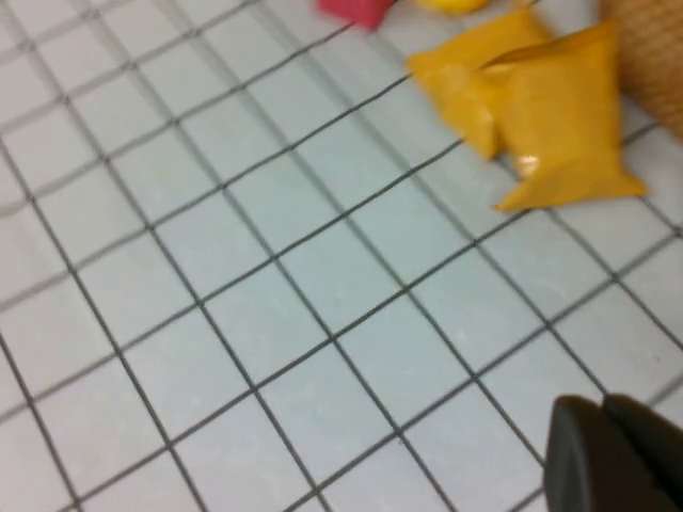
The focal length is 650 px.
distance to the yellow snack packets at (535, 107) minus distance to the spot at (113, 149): -2.0 inches.
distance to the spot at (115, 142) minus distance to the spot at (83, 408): 2.4 inches.
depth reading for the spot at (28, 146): 13.2 inches.
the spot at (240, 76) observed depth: 13.8 inches.
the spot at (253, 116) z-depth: 13.3 inches.
